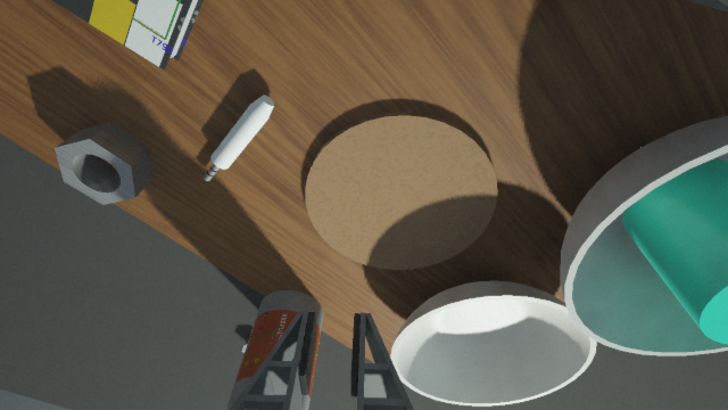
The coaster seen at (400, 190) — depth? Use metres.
0.184 metres
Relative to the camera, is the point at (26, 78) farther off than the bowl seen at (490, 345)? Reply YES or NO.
NO
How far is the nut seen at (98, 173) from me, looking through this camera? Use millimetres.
183 millimetres
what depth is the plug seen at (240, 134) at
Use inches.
6.5 inches
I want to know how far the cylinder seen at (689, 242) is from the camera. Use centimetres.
14.6 centimetres
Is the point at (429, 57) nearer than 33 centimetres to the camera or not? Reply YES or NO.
YES
